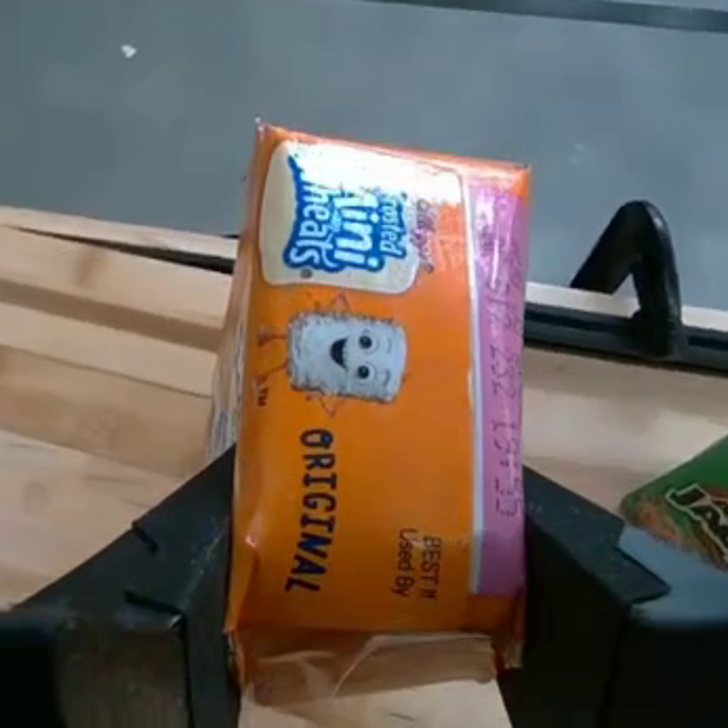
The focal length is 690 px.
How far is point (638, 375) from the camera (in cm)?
38.4
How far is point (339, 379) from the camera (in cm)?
7.9
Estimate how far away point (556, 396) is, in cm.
38.4
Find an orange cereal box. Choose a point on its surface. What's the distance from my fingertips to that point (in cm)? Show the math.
Where the fingertips would meet: pixel (363, 468), depth ≈ 10.9 cm
Orange cereal box: pixel (369, 358), depth ≈ 8.0 cm
Ahead = object depth - fingertip depth = 8.0 - 10.9 = -2.9 cm
Right of the fingertips ≈ -0.2 cm
Down from the fingertips ≈ -1.8 cm
Total distance = sqrt(ahead^2 + right^2 + down^2) = sqrt((-2.9)^2 + (-0.2)^2 + (-1.8)^2) = 3.4 cm
